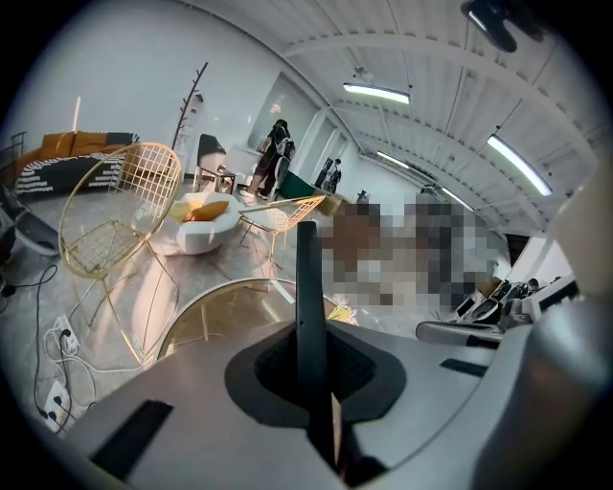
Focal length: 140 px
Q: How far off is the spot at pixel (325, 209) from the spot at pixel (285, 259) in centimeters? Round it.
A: 297
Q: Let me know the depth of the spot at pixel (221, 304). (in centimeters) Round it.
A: 39
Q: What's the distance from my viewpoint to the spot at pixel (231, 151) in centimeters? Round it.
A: 221
